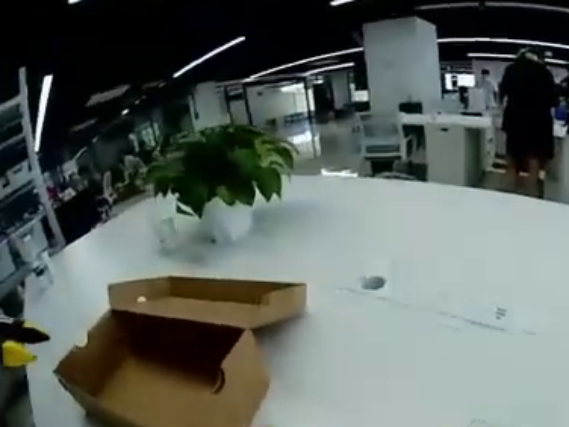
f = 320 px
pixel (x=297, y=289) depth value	17.0 inches
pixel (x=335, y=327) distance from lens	16.8 inches
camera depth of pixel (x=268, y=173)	29.7 inches
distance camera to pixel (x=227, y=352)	14.4 inches
